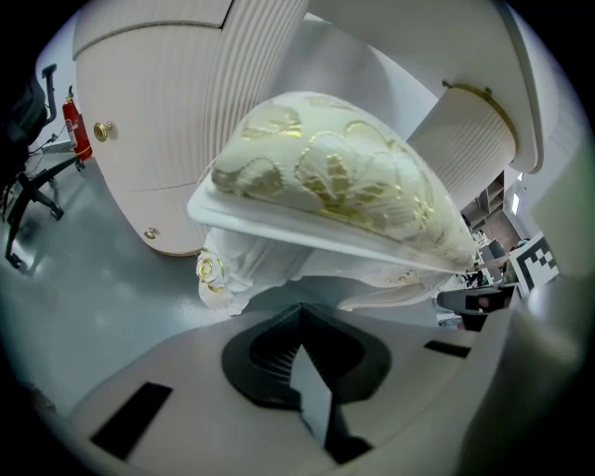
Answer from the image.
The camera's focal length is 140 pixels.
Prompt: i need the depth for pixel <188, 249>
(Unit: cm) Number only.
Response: 31.9

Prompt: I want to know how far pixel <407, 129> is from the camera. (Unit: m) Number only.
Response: 0.305

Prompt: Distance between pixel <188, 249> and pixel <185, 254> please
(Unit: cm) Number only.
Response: 2.4

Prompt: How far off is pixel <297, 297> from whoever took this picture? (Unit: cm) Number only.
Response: 40.5

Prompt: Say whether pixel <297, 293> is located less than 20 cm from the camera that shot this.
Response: No.

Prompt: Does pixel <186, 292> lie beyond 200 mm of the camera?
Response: Yes.

